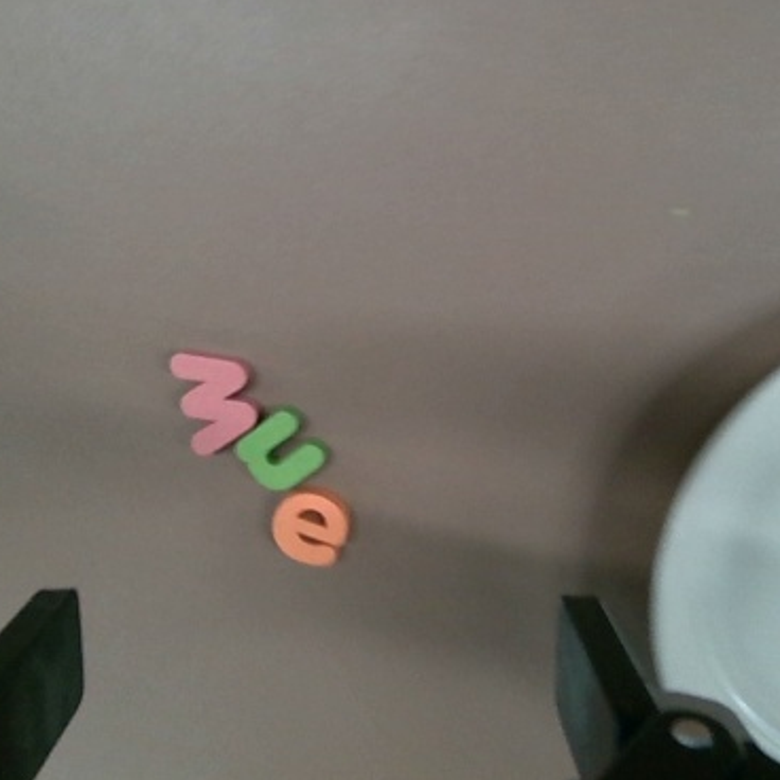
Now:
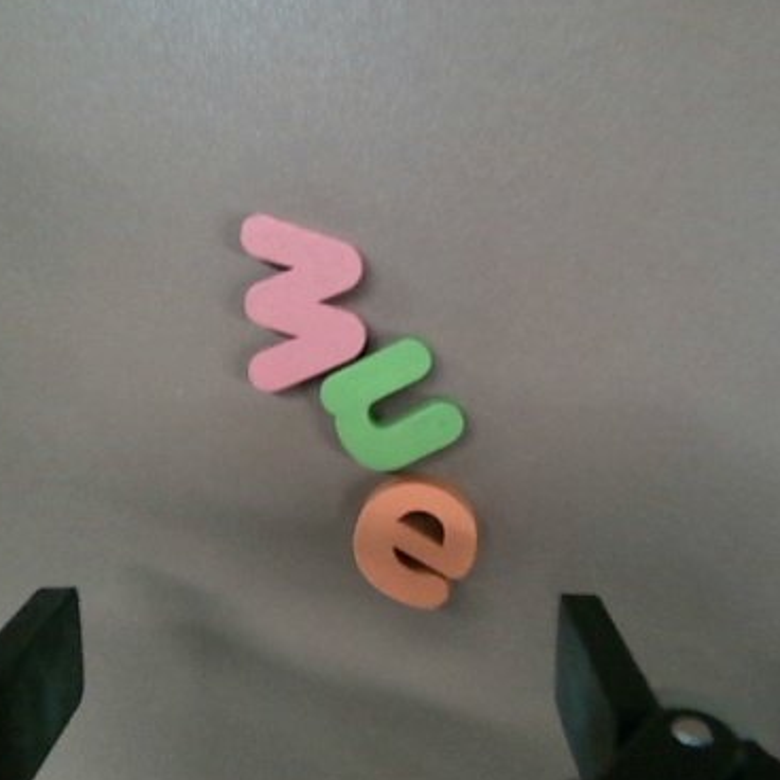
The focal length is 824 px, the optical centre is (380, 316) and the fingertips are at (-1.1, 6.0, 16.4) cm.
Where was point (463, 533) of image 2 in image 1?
[337, 519]
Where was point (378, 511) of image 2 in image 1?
[284, 513]
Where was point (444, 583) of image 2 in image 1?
[332, 549]
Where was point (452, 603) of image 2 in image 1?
[339, 560]
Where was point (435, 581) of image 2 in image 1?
[326, 549]
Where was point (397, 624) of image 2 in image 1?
[308, 577]
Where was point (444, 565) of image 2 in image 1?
[330, 538]
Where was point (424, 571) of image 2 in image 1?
[319, 543]
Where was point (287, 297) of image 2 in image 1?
[204, 399]
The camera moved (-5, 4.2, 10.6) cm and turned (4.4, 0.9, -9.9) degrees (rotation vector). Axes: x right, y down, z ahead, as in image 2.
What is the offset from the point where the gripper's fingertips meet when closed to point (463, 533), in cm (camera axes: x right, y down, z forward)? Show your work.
Same point in image 1: (337, 519)
Lens distortion: small
Without the rotation = (337, 519) rotated by (-4.4, -0.9, 9.9) degrees = (282, 576)
Disparity in x = 282 - 463 = -181 px
Pixels from centre = 282 - 380 = -98 px
Depth = (focal length · move right - pixels from centre · move ahead) / disparity = (824 · (-5) - (-98) · 10.6) / (-181) = (-4120 - (-1038.8)) / (-181) = -3081.2 / (-181) = 17.0 cm
Right of the camera = (x - centre x) · depth / focal length = (463 - 380) · 17.0 / 824 = 1.7 cm
Down from the camera = (y - centre y) · depth / focal length = (533 - 316) · 17.0 / 824 = 4.5 cm
From the fingertips = (right, down, depth) - fingertips = (1.7, 4.5, 17.0) - (-1.1, 6.0, 16.4) = (2.8, -1.5, 0.6) cm
Between the fingers? maybe
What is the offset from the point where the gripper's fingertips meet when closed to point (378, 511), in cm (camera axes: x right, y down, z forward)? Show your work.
Same point in image 1: (284, 513)
Lens distortion: small
Without the rotation = (284, 513) rotated by (-4.4, -0.9, 9.9) degrees = (230, 560)
Disparity in x = 230 - 378 = -148 px
Pixels from centre = 230 - 380 = -150 px
Depth = (focal length · move right - pixels from centre · move ahead) / disparity = (824 · (-5) - (-150) · 10.6) / (-148) = (-4120 - (-1590)) / (-148) = -2530 / (-148) = 17.1 cm
Right of the camera = (x - centre x) · depth / focal length = (378 - 380) · 17.1 / 824 = 0.0 cm
Down from the camera = (y - centre y) · depth / focal length = (511 - 316) · 17.1 / 824 = 4.0 cm
From the fingertips = (right, down, depth) - fingertips = (0.0, 4.0, 17.1) - (-1.1, 6.0, 16.4) = (1.1, -2.0, 0.7) cm
Between the fingers? no
